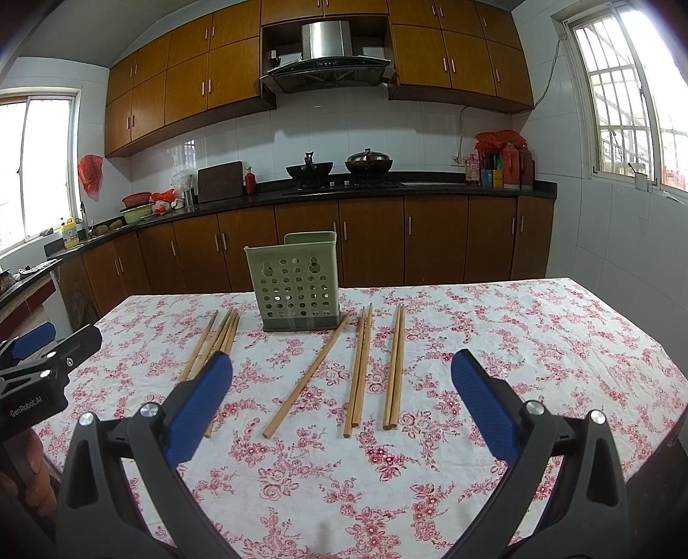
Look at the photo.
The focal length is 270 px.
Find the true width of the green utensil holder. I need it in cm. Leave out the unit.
13.3
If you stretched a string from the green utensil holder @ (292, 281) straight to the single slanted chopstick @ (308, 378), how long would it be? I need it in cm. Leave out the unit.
14.6
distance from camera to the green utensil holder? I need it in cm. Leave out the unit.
38.7
